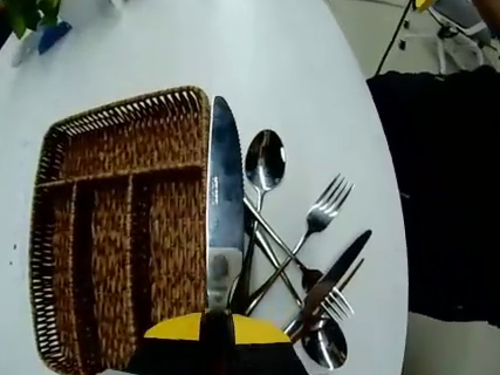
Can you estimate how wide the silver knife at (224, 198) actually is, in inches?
Something like 0.6 inches.
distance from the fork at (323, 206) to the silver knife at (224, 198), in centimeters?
Close to 17.9 centimeters.
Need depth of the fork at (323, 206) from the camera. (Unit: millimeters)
The fork at (323, 206) sits about 251 millimeters away.
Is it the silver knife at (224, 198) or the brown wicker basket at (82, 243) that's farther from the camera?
That's the brown wicker basket.
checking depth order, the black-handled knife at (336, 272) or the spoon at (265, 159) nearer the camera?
the black-handled knife
